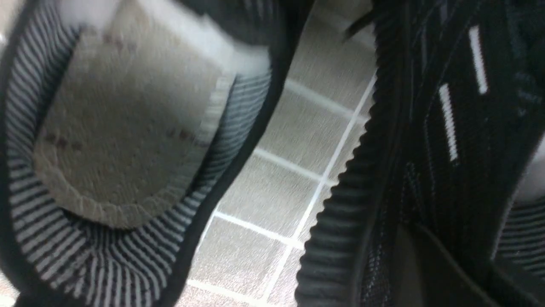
camera range to pixel [253, 160] ... 20.3 centimeters
distance from camera to pixel [278, 163] ... 20.6 centimeters
estimated depth of pixel [342, 120] ... 20.9 centimeters
depth at pixel [81, 53] ... 14.9 centimeters
pixel [318, 185] depth (from camera) ... 21.3 centimeters
pixel [370, 76] distance from viewpoint ... 20.8 centimeters
pixel [318, 96] camera depth ... 20.4 centimeters
dist pixel [81, 53] to pixel [318, 185] ... 13.0 centimeters
